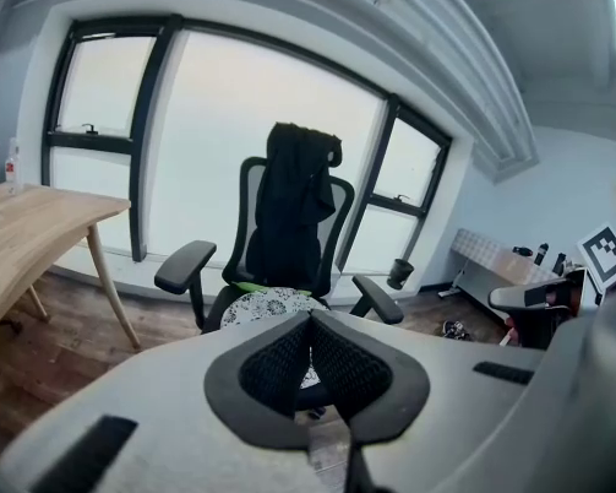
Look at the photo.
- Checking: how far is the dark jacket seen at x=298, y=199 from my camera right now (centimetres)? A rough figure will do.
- 74 cm from the camera.
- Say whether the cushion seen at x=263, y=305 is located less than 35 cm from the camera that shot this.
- no
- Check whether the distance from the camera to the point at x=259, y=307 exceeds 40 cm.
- yes
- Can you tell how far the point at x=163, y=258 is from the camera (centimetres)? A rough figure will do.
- Somewhere near 120 cm.
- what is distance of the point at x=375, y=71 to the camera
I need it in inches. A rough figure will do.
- That's 35 in.
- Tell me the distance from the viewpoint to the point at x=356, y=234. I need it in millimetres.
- 1651 mm from the camera.
